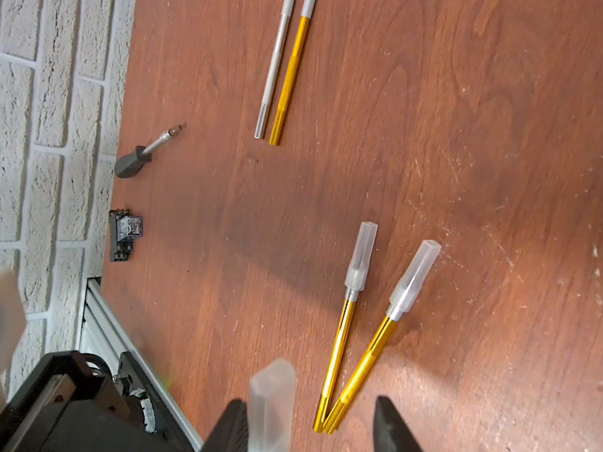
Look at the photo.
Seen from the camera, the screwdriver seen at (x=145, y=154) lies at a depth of 0.466 metres.
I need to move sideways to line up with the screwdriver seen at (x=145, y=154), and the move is 0.220 metres left.
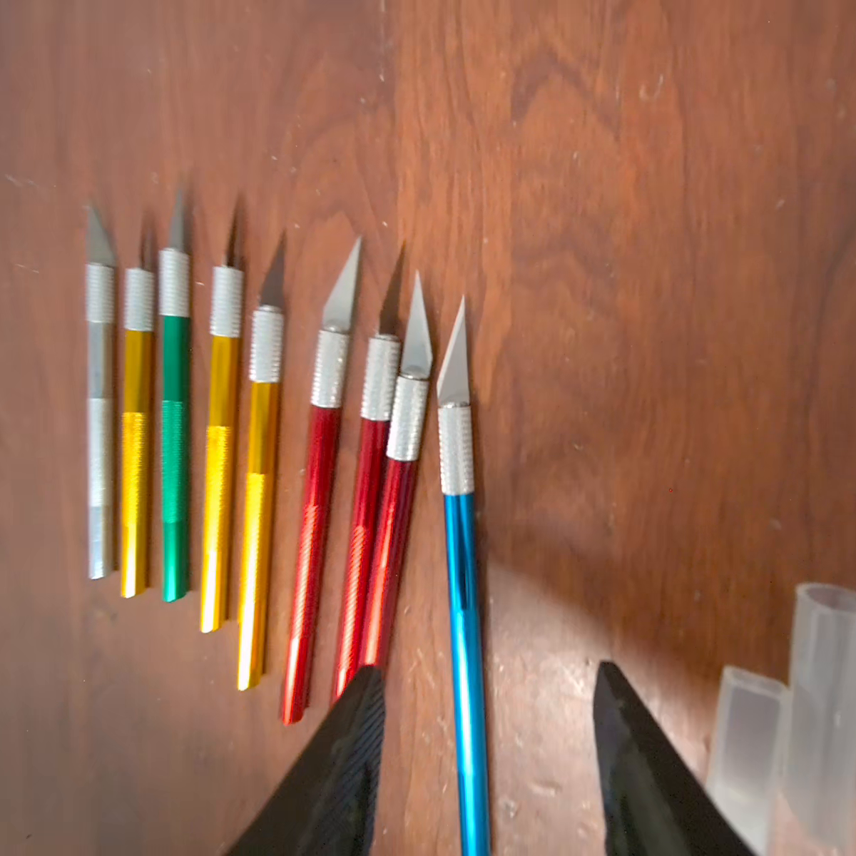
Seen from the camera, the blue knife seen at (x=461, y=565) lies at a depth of 0.122 metres.
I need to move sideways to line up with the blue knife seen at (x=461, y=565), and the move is 0.008 metres left.
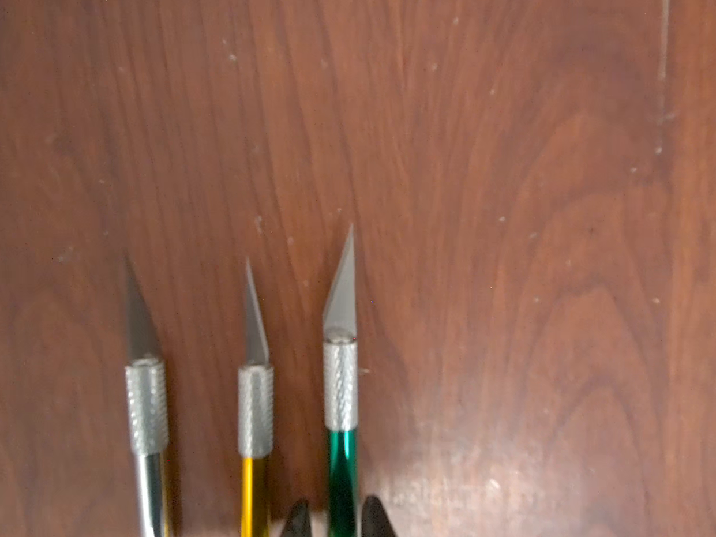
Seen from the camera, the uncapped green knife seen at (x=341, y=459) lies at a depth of 0.097 metres.
